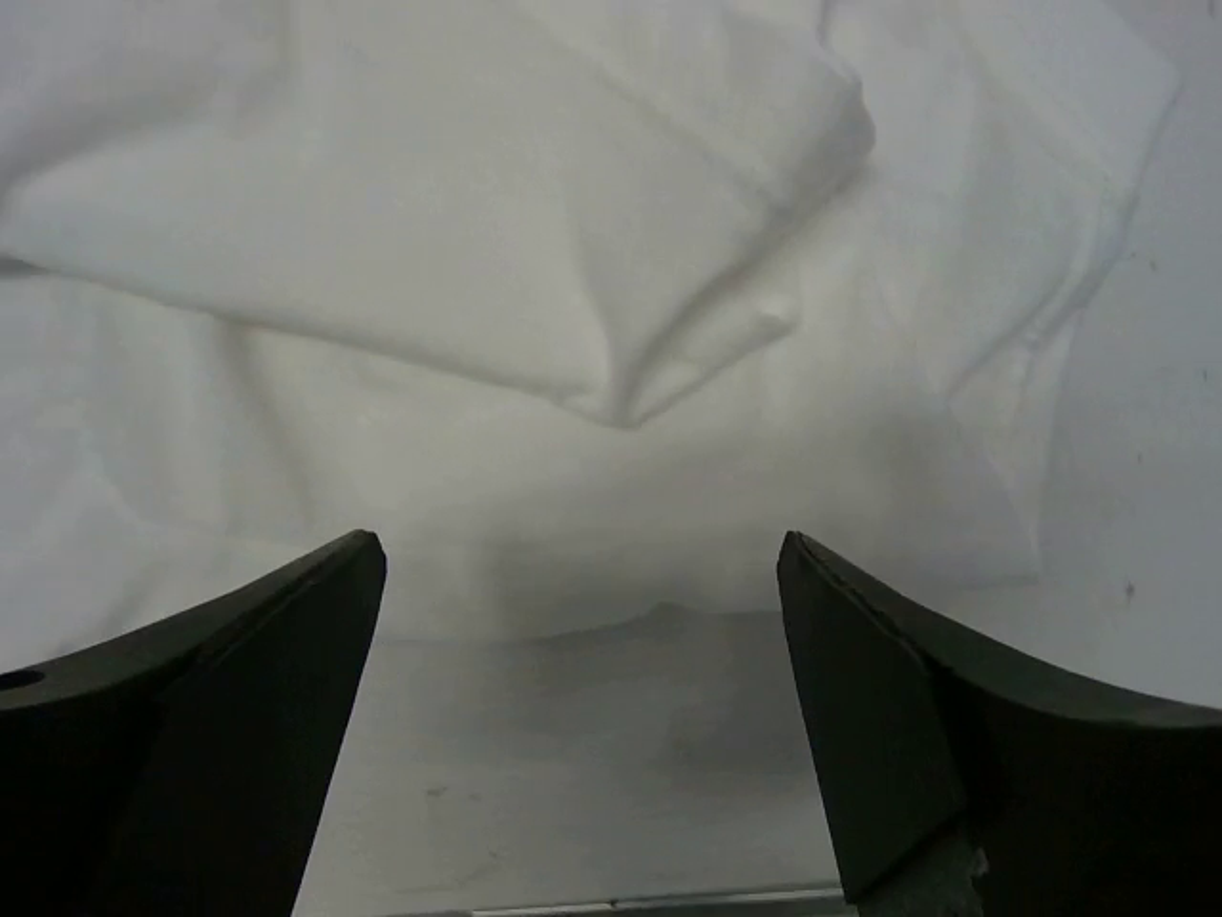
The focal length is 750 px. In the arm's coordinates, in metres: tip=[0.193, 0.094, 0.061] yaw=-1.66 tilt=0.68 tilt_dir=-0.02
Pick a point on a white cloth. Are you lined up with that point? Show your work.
White cloth: at (499, 205)
Spot straight below the gripper: (598, 490)
Error right in the image: about -0.025 m
Error up in the image: about 0.073 m
Image right, in the arm's axes = (cos(yaw), sin(yaw)) = (cos(-1.66), sin(-1.66)) = (-0.089, -0.996)
Image up, in the arm's axes = (-sin(yaw), cos(yaw)) = (0.996, -0.089)
Move = error right * image right + error up * image up = -0.025 * (-0.089, -0.996) + 0.073 * (0.996, -0.089) = (0.075, 0.018) m
New position = tip + move = (0.193, 0.094) + (0.075, 0.018) = (0.268, 0.112) m
Distance to move = sqrt(0.075^2 + 0.018^2) = 0.077 m
Lined up (within 0.02 m)? 0.077 >= 0.02, so no
